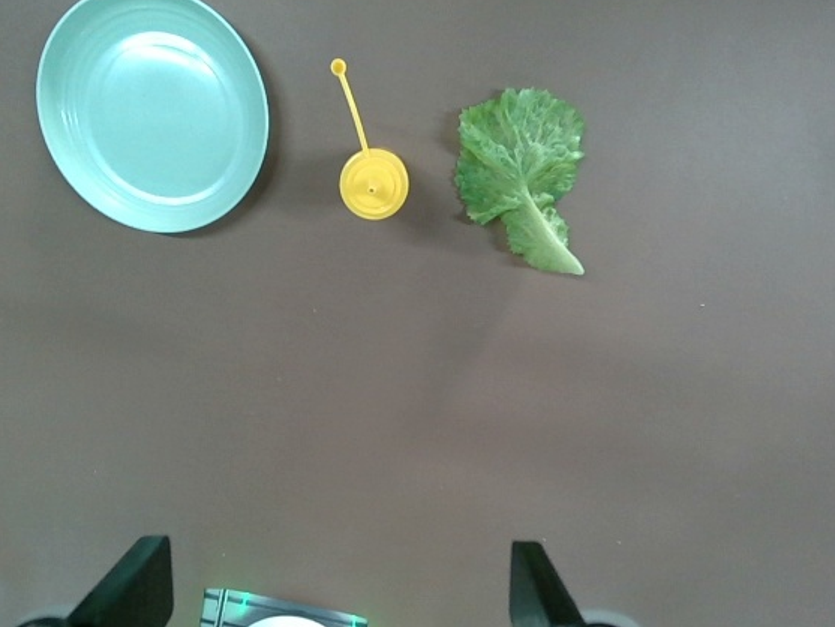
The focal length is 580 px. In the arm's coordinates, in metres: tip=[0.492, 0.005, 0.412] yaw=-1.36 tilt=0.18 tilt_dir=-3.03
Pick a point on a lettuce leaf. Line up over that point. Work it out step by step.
Lettuce leaf: at (519, 159)
Spot straight below the gripper: (376, 280)
Error right in the picture ≈ 0.127 m
Error up in the picture ≈ 0.110 m
Picture right, in the arm's axes = (cos(yaw), sin(yaw)) = (cos(-1.36), sin(-1.36)) = (0.209, -0.978)
Picture up, in the arm's axes = (-sin(yaw), cos(yaw)) = (0.978, 0.209)
Move = error right × picture right + error up × picture up = 0.127 × (0.209, -0.978) + 0.110 × (0.978, 0.209) = (0.134, -0.101) m
Target = tip + move = (0.492, 0.005) + (0.134, -0.101) = (0.626, -0.096) m
Distance to move = √(0.134² + (-0.101)²) = 0.168 m
Lined up before the move (within 0.02 m)? 0.168 ≥ 0.02, so no
